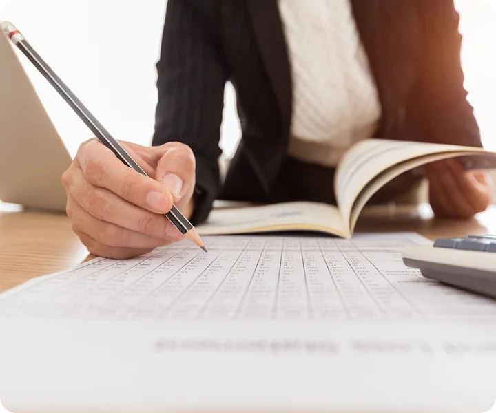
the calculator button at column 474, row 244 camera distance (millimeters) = 338
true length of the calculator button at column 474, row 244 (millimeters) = 17
